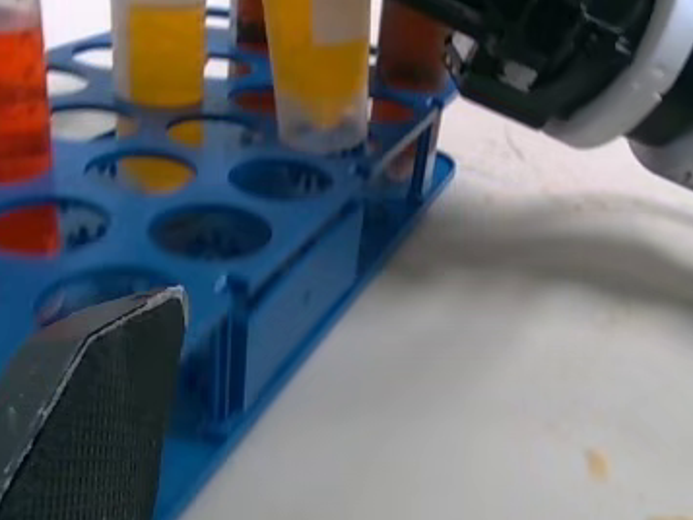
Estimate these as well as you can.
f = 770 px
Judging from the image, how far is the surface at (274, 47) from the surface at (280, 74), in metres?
0.008 metres
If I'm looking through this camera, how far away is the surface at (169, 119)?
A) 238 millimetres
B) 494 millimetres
A) 238 millimetres
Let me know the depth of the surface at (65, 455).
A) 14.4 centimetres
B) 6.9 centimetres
B) 6.9 centimetres
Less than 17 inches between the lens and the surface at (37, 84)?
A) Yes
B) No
A) Yes
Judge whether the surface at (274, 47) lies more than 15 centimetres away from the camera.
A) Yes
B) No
A) Yes
